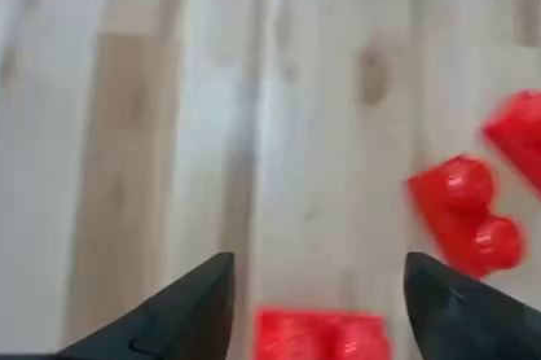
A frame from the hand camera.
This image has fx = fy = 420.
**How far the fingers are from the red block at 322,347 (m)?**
0.097 m

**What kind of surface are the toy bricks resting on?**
A light wood-look surface

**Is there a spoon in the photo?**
No, there is no spoon in view.

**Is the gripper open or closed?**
Open

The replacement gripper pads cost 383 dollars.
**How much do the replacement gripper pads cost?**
383 dollars

